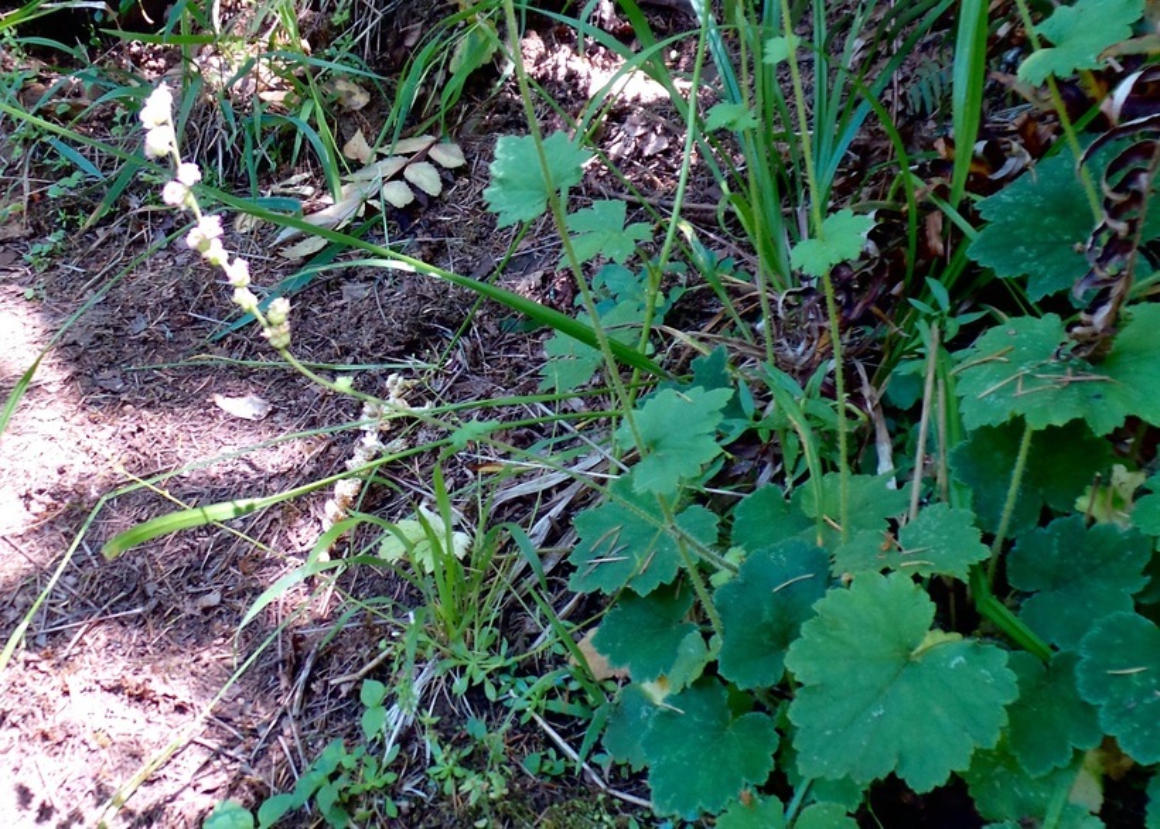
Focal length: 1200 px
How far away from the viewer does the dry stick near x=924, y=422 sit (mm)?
472 millimetres
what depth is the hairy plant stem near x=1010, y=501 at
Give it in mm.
427 millimetres
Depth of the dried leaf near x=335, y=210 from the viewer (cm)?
72.6 centimetres
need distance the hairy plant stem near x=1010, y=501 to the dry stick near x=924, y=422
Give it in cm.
5.5 centimetres
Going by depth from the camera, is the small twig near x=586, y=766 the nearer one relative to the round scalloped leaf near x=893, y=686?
nope
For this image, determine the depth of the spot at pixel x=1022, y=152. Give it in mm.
496 millimetres
